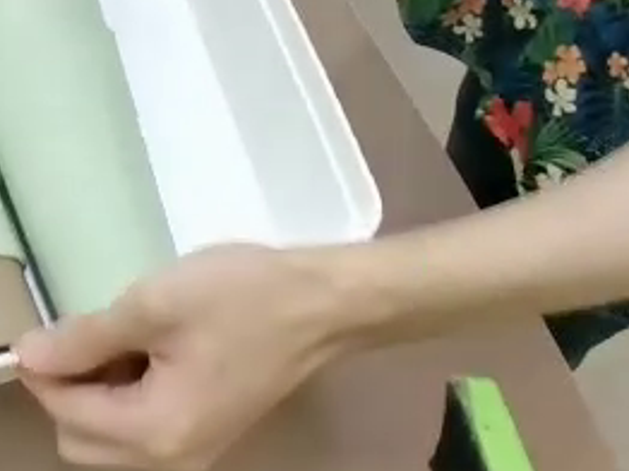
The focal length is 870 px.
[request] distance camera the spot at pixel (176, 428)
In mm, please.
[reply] about 311mm
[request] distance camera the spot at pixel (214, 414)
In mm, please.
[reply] about 315mm
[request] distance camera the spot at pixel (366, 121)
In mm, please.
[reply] about 673mm
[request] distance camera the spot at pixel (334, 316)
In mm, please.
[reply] about 322mm
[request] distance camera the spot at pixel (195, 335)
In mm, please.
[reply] about 308mm
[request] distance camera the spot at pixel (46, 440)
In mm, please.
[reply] about 494mm
